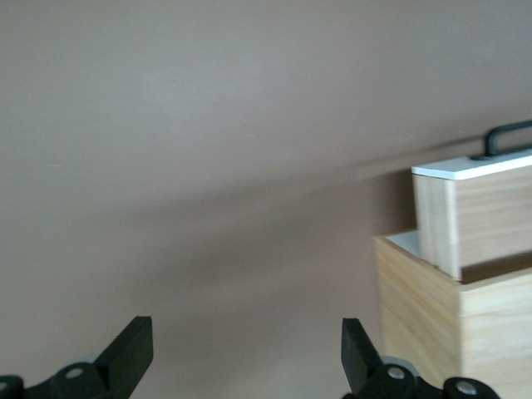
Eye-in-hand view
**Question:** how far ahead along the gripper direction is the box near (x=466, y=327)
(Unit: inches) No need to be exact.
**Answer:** about 8 in

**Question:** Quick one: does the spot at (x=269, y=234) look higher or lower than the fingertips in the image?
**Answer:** higher

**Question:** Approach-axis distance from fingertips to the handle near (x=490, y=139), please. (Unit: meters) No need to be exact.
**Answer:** about 0.26 m

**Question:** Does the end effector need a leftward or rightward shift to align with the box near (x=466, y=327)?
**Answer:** right

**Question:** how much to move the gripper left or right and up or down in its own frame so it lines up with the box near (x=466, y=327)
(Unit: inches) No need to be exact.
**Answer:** 9 in right; 4 in down

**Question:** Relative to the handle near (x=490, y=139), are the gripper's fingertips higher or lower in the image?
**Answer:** lower

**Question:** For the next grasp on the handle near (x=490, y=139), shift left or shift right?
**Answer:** right

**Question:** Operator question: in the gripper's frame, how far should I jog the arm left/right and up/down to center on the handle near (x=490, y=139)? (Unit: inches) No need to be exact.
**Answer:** 12 in right; 5 in up

